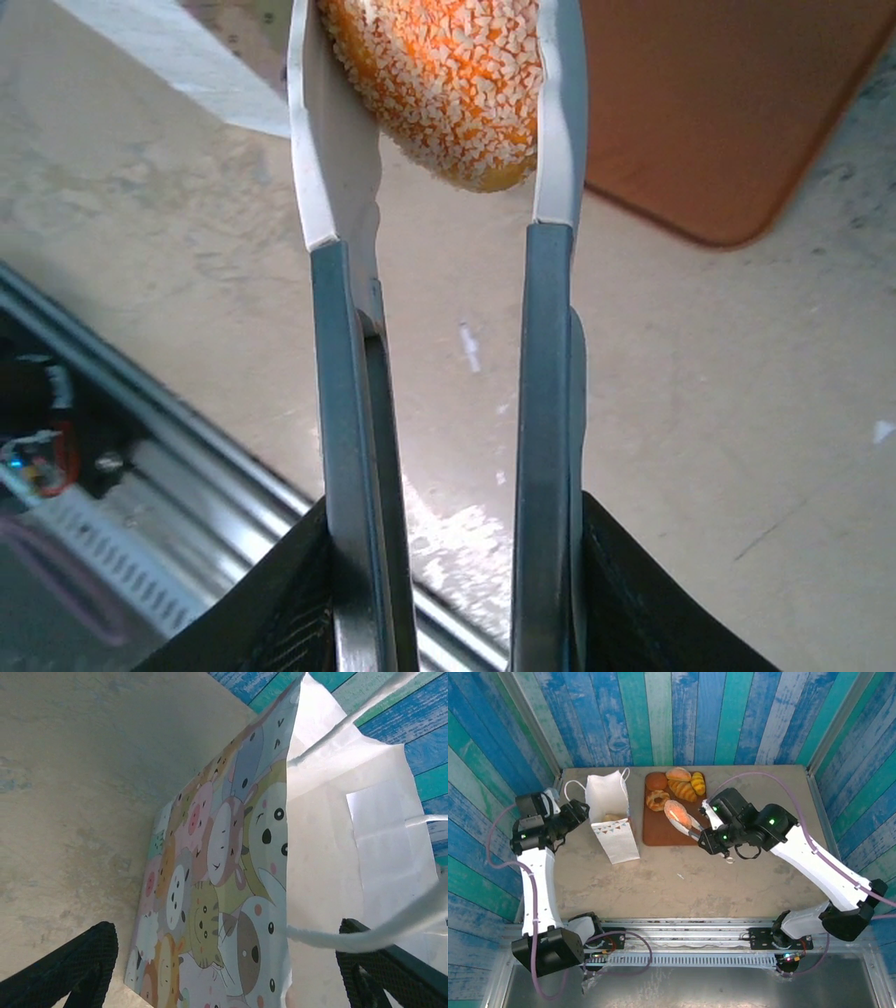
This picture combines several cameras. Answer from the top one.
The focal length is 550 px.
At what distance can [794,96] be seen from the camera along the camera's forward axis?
0.325 meters

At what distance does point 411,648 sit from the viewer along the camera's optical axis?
0.301 feet

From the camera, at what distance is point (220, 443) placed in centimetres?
41.1

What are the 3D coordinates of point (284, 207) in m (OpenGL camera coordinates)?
(-0.122, 0.093, -0.410)

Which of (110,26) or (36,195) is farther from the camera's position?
(36,195)

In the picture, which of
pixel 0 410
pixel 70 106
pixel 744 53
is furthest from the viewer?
pixel 70 106

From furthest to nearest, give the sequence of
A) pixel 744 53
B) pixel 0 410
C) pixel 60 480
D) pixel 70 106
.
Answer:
pixel 70 106
pixel 60 480
pixel 0 410
pixel 744 53

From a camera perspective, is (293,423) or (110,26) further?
(293,423)

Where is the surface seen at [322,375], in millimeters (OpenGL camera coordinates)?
(-20, -7, -88)

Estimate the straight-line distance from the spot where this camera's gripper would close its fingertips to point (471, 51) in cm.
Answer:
9.0

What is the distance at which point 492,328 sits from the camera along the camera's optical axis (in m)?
0.365

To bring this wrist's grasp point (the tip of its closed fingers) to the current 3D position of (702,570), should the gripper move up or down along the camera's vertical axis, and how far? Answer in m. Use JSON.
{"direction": "down", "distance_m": 0.109}

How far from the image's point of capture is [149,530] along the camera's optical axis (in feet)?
1.384

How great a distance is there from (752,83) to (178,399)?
453mm

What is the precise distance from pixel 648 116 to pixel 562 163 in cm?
29.7

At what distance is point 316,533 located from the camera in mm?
77

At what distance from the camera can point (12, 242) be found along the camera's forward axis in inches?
18.69

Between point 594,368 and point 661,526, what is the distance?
10.3cm

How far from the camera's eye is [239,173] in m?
0.421

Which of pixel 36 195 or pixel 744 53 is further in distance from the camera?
pixel 36 195

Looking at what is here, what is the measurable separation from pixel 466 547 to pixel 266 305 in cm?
22.3

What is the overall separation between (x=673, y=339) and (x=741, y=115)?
0.143 meters

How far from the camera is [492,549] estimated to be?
0.356 m

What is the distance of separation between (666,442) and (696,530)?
0.054 metres

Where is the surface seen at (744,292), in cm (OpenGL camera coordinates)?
(17.8, 2.4, -32.8)

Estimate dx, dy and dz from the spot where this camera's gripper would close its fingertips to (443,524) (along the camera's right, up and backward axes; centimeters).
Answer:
(-0.5, -9.5, -27.0)

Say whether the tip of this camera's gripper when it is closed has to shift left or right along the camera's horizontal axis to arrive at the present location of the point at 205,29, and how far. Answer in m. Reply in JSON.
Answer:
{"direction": "left", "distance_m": 0.112}
